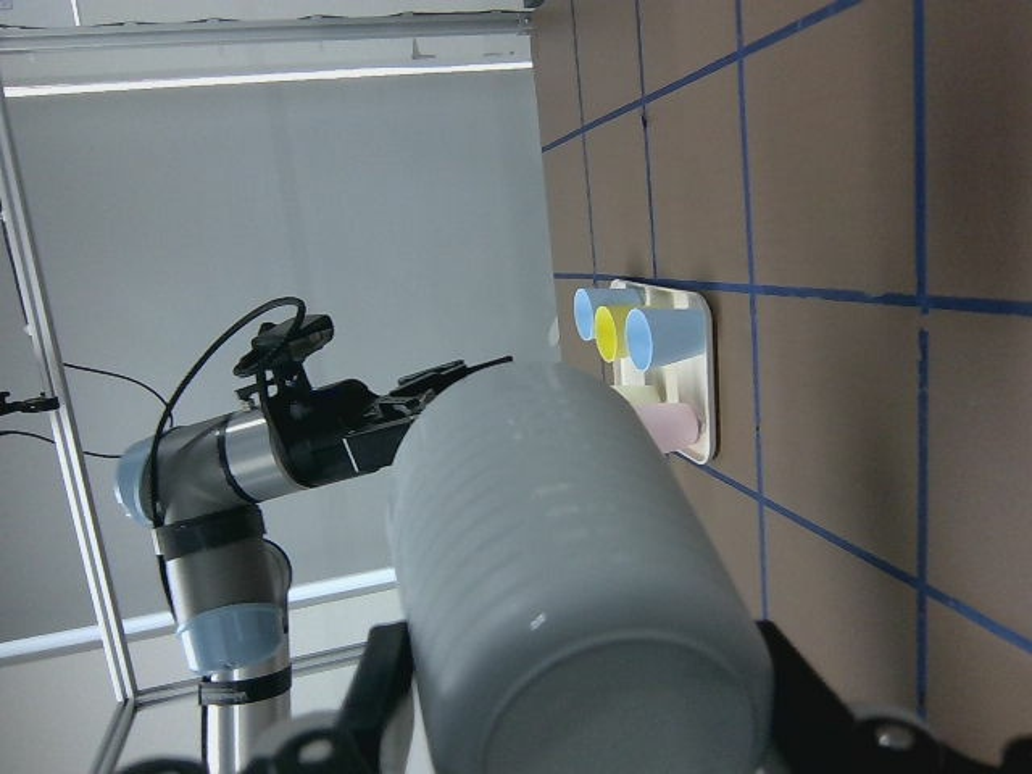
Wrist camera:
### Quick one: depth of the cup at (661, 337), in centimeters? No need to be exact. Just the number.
87

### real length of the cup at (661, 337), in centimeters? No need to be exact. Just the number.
10

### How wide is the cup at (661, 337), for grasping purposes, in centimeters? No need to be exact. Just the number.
6

